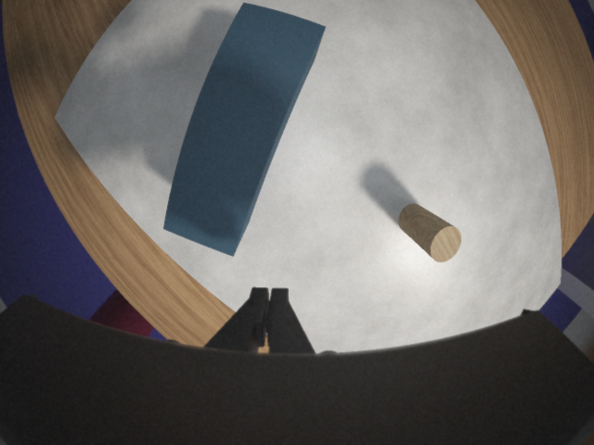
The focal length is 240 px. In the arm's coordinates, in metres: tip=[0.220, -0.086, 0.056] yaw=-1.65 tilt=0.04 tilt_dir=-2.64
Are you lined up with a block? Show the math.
Block: at (239, 124)
Going straight down, the gripper lands at: (278, 226)
Error right in the picture ≈ -0.016 m
Error up in the picture ≈ 0.071 m
Picture right, in the arm's axes = (cos(yaw), sin(yaw)) = (cos(-1.65), sin(-1.65)) = (-0.079, -0.997)
Picture up, in the arm's axes = (-sin(yaw), cos(yaw)) = (0.997, -0.079)
Move = error right × picture right + error up × picture up = -0.016 × (-0.079, -0.997) + 0.071 × (0.997, -0.079) = (0.072, 0.010) m
Target = tip + move = (0.220, -0.086) + (0.072, 0.010) = (0.292, -0.076) m
Distance to move = √(0.072² + 0.010²) = 0.073 m
Lined up (within 0.02 m)? 0.073 ≥ 0.02, so no
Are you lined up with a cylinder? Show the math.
Cylinder: at (430, 232)
Going straight down, the gripper lands at: (278, 226)
Error right in the picture ≈ 0.095 m
Error up in the picture ≈ 0.014 m (measured in the arm's xy plane; from this camera angle, the point appears below the landing spot)
Picture right, in the arm's axes = (cos(yaw), sin(yaw)) = (cos(-1.65), sin(-1.65)) = (-0.079, -0.997)
Picture up, in the arm's axes = (-sin(yaw), cos(yaw)) = (0.997, -0.079)
Move = error right × picture right + error up × picture up = 0.095 × (-0.079, -0.997) + 0.014 × (0.997, -0.079) = (0.006, -0.096) m
Target = tip + move = (0.220, -0.086) + (0.006, -0.096) = (0.226, -0.182) m
Distance to move = √(0.006² + (-0.096)²) = 0.096 m
Lined up (within 0.02 m)? 0.096 ≥ 0.02, so no
